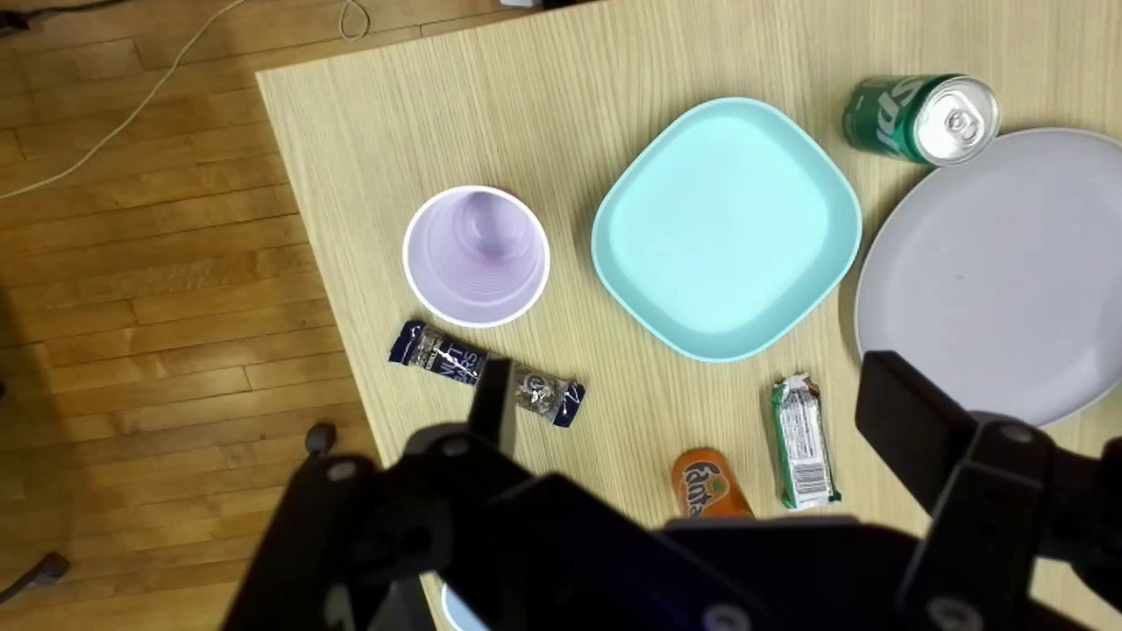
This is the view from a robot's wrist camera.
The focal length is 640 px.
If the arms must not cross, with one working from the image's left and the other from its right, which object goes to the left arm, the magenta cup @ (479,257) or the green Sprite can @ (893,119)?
the magenta cup
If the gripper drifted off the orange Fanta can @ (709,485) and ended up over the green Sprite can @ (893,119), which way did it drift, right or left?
right
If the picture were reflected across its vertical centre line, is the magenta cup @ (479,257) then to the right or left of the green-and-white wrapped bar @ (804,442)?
right
